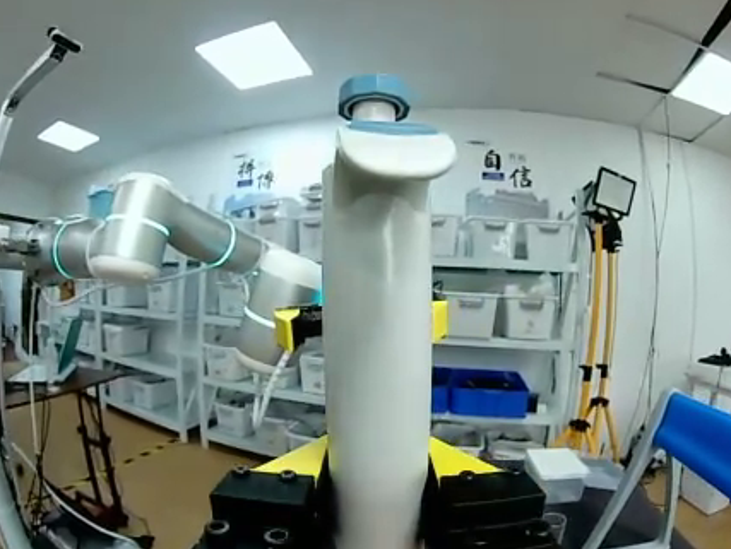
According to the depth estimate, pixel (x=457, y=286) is 2.25 m from the camera.
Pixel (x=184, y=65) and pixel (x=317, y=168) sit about 1.33 m from each other.
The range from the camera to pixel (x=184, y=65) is 1.96 m.
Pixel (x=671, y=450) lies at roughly 0.26 m from the camera.
